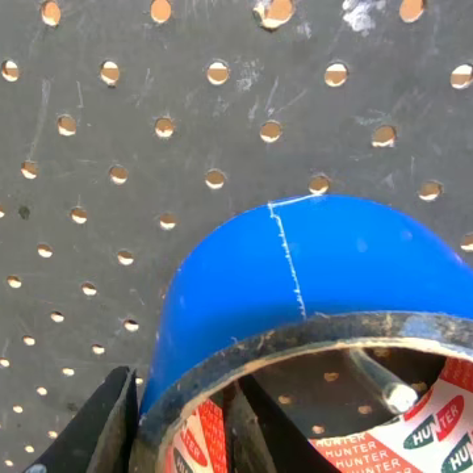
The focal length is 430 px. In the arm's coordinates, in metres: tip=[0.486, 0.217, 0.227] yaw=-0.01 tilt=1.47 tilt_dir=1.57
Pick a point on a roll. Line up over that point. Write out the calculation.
Roll: at (326, 284)
Going straight down, the gripper lands at: (180, 372)
Error right in the image ≈ 0.027 m
Error up in the image ≈ -0.008 m, after correcting for the viewing angle (in raw pixels, the point is above the landing spot)
Image right, in the arm's axes = (cos(yaw), sin(yaw)) = (cos(-0.01), sin(-0.01)) = (1.000, -0.010)
Image up, in the arm's axes = (-sin(yaw), cos(yaw)) = (0.010, 1.000)
Move = error right × image right + error up × image up = 0.027 × (1.000, -0.010) + (-0.008) × (0.010, 1.000) = (0.027, -0.008) m
Goal = tip + move = (0.486, 0.217) + (0.027, -0.008) = (0.513, 0.209) m
Distance to move = √(0.027² + (-0.008)²) = 0.028 m
Lined up already (within 0.02 m)? 0.028 ≥ 0.02, so no
